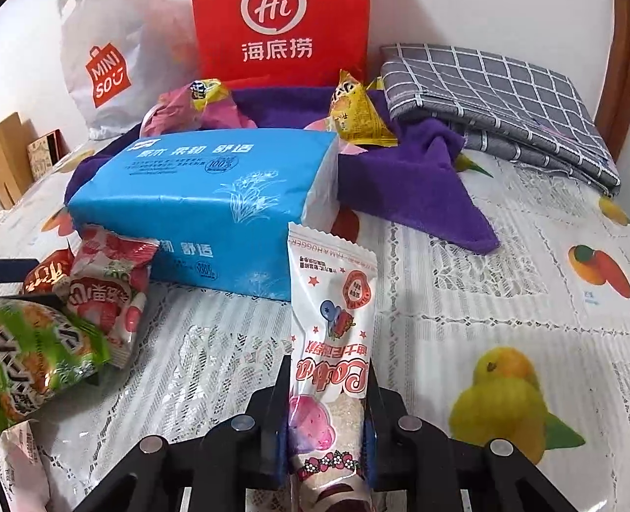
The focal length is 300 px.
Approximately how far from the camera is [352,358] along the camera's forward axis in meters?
0.095

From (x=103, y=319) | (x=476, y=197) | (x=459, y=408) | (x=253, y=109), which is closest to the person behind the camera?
(x=459, y=408)

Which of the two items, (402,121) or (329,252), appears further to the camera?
(402,121)

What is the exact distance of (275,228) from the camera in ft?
0.393

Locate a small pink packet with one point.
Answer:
(26, 485)

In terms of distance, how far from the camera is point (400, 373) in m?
0.119

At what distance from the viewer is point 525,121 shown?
10.21 inches

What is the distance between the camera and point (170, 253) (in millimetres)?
144

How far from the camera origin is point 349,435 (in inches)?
3.15

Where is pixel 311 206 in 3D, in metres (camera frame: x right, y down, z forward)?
(-0.002, -0.020, 0.124)

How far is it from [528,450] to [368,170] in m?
0.179

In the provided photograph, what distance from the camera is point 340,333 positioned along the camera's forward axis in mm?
96

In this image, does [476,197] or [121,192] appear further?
[476,197]

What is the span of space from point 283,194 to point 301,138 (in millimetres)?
53

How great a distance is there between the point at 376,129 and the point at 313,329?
23.4 cm

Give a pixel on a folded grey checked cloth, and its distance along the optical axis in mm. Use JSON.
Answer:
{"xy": [494, 97], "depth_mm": 297}

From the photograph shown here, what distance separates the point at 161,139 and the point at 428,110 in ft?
0.773

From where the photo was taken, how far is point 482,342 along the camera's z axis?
0.127m

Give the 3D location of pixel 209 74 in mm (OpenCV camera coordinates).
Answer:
(-151, -262, 358)
